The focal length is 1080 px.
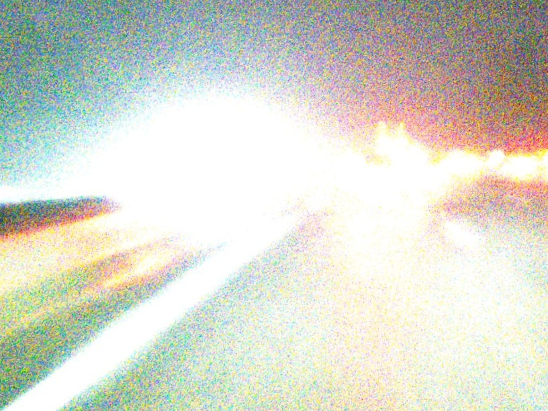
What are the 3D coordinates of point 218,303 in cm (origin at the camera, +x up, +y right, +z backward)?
(-98, -58, -1161)

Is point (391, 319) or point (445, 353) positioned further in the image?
point (391, 319)

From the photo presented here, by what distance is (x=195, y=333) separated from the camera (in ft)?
31.1

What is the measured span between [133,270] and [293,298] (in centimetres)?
341

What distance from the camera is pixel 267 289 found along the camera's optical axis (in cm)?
1277

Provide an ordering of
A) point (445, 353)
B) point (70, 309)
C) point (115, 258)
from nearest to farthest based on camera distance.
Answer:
point (445, 353) < point (70, 309) < point (115, 258)

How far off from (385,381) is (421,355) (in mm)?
860

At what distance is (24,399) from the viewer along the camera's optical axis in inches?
276

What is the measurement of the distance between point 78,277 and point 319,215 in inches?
671

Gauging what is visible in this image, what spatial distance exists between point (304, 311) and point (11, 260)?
2813 mm

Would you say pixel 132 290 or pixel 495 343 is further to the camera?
pixel 132 290

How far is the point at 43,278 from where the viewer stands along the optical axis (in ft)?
37.3

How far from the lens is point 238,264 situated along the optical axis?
629 inches

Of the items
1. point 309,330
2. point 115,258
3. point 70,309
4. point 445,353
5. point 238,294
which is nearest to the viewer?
point 445,353

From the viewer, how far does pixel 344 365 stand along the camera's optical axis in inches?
316

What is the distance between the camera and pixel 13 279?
10.5 m

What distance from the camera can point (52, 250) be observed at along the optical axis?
11769mm

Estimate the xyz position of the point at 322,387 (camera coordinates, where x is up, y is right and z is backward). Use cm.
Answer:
(-116, 33, -737)

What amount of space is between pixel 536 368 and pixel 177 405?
2.71 meters

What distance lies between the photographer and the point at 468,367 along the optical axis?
26.0 ft

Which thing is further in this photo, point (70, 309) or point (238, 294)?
point (238, 294)

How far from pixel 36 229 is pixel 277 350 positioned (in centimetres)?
372

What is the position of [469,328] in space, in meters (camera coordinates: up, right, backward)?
(-1.06, 1.77, -9.74)
